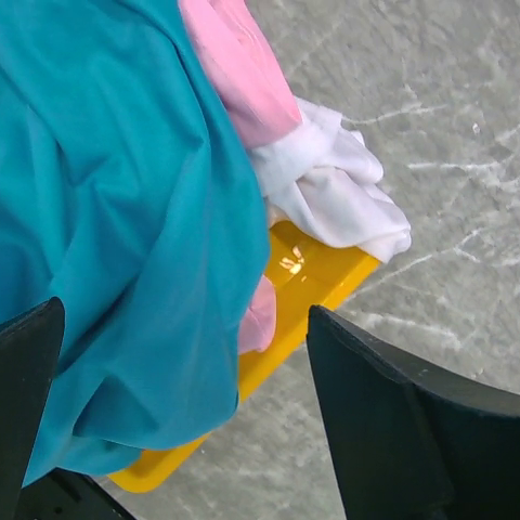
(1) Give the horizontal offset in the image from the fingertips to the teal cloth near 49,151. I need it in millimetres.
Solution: Left by 78 mm.
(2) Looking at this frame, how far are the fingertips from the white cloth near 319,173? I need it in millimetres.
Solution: 161 mm.
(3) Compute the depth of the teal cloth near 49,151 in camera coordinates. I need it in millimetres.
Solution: 230 mm.
